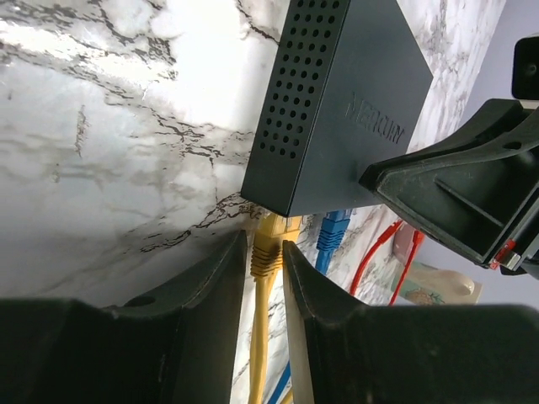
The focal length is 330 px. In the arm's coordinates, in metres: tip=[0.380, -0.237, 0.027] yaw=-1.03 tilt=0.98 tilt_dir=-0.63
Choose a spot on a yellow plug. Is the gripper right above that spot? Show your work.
Yellow plug: at (267, 258)
Spot straight below the gripper: (257, 247)
Error right in the image ≈ -0.002 m
Error up in the image ≈ -0.002 m
Image right, in the arm's axes = (cos(yaw), sin(yaw)) = (cos(-1.03), sin(-1.03)) = (0.515, -0.857)
Image up, in the arm's axes = (-sin(yaw), cos(yaw)) = (0.857, 0.515)
Move = error right × image right + error up × image up = -0.002 × (0.515, -0.857) + (-0.002) × (0.857, 0.515) = (-0.003, 0.001) m
Target = tip + move = (0.380, -0.237) + (-0.003, 0.001) = (0.377, -0.236) m
Distance to move = √((-0.003)² + 0.001²) = 0.003 m
Lined up (within 0.02 m)? 0.003 < 0.02, so yes
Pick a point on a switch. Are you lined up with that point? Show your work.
Switch: at (354, 108)
Spot straight below the gripper: (257, 247)
Error right in the image ≈ 0.049 m
Error up in the image ≈ 0.055 m
Image right, in the arm's axes = (cos(yaw), sin(yaw)) = (cos(-1.03), sin(-1.03)) = (0.515, -0.857)
Image up, in the arm's axes = (-sin(yaw), cos(yaw)) = (0.857, 0.515)
Move = error right × image right + error up × image up = 0.049 × (0.515, -0.857) + 0.055 × (0.857, 0.515) = (0.072, -0.014) m
Target = tip + move = (0.380, -0.237) + (0.072, -0.014) = (0.452, -0.251) m
Distance to move = √(0.072² + (-0.014)²) = 0.073 m
Lined up (within 0.02 m)? 0.073 ≥ 0.02, so no
